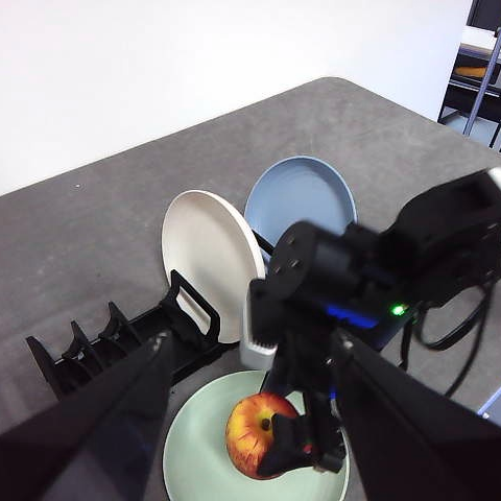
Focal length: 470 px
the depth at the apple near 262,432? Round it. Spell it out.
Sixteen inches.
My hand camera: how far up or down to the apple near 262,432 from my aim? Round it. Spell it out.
Down: nine inches.
